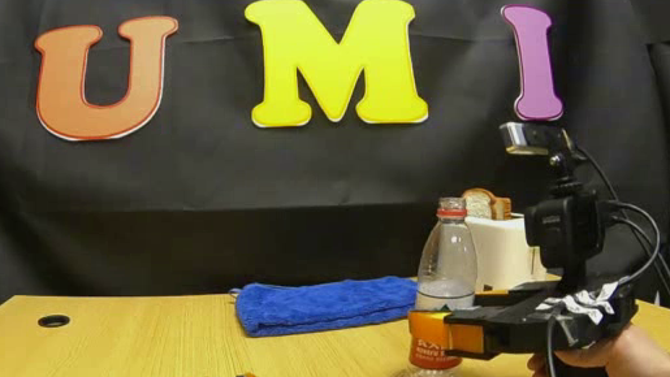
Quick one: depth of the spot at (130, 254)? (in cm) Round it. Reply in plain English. From the viewpoint of this photo, the spot at (130, 254) is 68 cm away.
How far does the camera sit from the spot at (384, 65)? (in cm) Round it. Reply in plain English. Relative to the camera, the spot at (384, 65) sits at a depth of 78 cm.
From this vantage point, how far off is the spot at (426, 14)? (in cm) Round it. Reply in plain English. The spot at (426, 14) sits 81 cm from the camera.
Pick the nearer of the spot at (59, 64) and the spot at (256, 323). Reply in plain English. Of the spot at (59, 64) and the spot at (256, 323), the lower depth value goes to the spot at (256, 323).
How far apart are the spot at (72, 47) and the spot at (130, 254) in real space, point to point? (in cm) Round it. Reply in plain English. The distance of the spot at (72, 47) from the spot at (130, 254) is about 50 cm.
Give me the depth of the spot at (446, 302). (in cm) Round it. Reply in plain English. From the viewpoint of this photo, the spot at (446, 302) is 35 cm away.
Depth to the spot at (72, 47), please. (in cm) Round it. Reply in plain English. The depth of the spot at (72, 47) is 67 cm.
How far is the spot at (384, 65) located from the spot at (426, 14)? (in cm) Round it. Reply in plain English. From the spot at (384, 65) to the spot at (426, 14) it is 18 cm.
